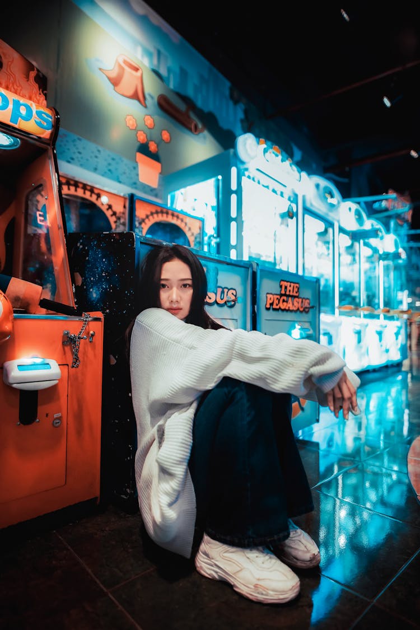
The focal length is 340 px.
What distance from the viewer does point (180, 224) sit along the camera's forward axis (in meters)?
3.11

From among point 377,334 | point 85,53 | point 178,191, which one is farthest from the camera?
point 377,334

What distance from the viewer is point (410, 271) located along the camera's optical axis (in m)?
11.2

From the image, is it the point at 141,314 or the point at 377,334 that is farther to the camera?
the point at 377,334

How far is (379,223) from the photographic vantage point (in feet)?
22.7

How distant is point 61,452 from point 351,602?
1147 mm

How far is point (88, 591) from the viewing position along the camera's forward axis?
1.05 meters

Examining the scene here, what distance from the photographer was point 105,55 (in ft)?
9.71

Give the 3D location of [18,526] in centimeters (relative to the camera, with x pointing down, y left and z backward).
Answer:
(79, 72, -129)

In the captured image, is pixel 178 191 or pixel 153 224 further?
pixel 178 191

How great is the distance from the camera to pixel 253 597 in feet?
3.34

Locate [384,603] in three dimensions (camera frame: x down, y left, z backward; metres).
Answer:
(0.87, -0.52, -1.04)

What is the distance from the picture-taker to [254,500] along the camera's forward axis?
1.08 meters

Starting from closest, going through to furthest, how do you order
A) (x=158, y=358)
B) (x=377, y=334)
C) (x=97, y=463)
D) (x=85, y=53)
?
(x=158, y=358) → (x=97, y=463) → (x=85, y=53) → (x=377, y=334)

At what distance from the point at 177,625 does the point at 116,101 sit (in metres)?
3.54

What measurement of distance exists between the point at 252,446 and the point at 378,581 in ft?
2.03

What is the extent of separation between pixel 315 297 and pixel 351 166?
15.9 feet

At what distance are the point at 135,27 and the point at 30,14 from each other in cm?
112

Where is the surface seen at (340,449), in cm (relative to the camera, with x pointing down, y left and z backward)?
(95, -92, -243)

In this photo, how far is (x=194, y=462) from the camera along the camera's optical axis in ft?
3.69

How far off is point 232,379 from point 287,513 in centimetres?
48

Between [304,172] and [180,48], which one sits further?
[304,172]

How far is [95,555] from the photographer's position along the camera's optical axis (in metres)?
1.23
